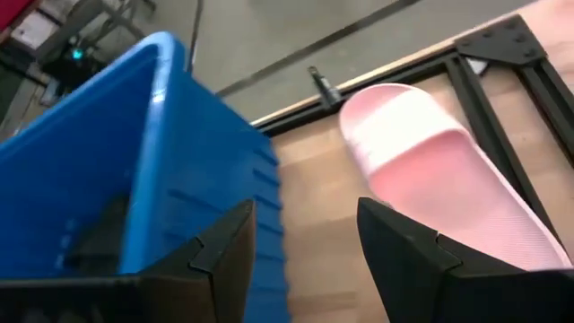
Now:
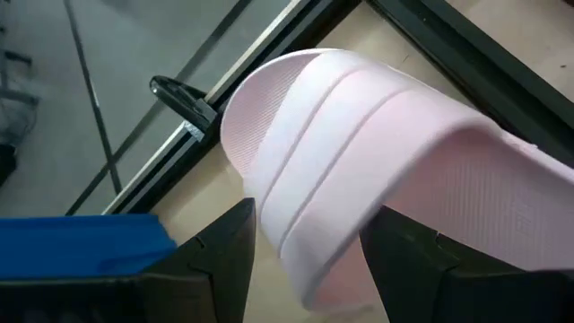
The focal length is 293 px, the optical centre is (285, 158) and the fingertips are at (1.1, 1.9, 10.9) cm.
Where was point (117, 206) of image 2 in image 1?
[259, 125]
